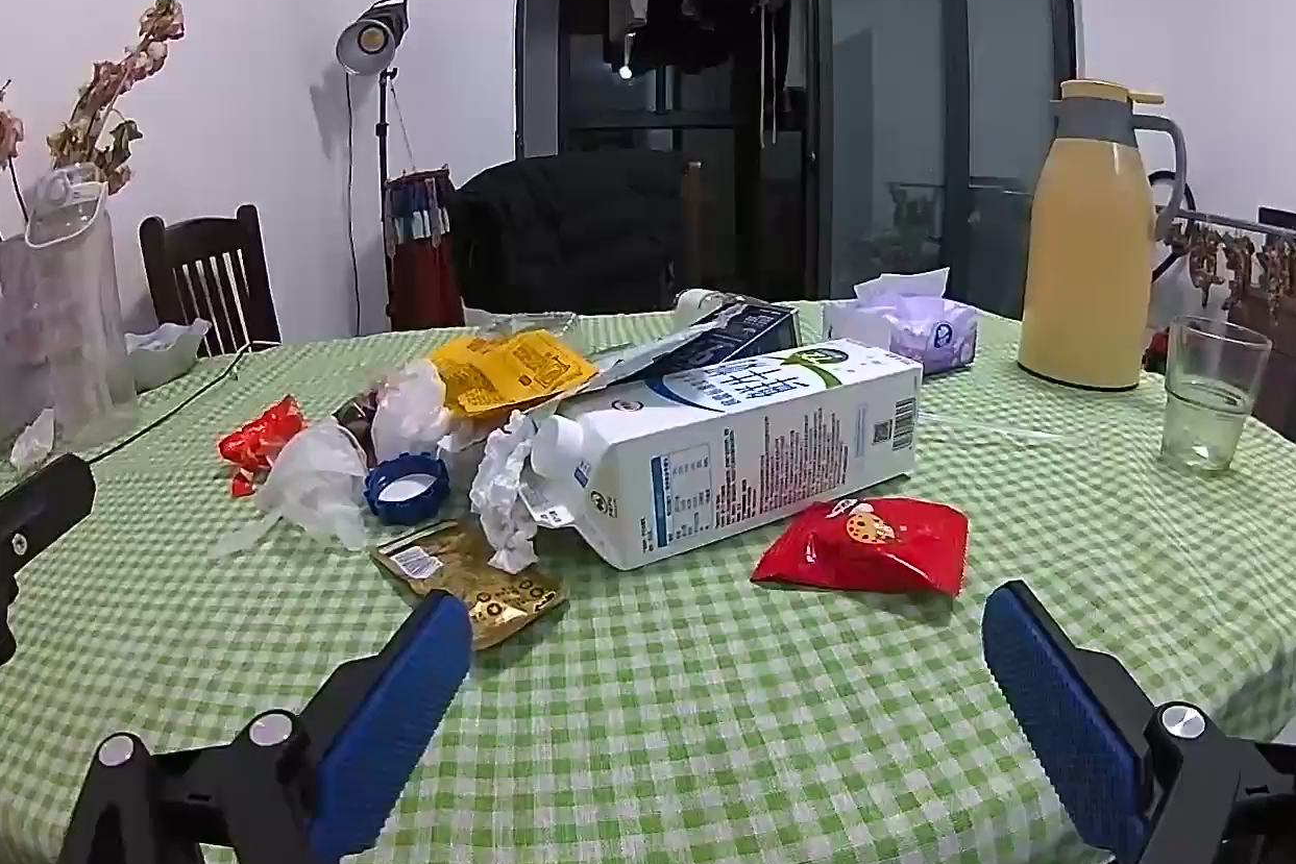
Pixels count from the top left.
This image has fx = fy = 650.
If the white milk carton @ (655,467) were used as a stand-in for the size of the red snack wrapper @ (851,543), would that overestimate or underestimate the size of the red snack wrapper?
overestimate
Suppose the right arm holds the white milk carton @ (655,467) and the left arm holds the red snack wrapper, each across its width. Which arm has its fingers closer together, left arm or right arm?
left arm
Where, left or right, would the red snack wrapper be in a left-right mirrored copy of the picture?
left
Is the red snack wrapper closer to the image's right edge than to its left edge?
yes
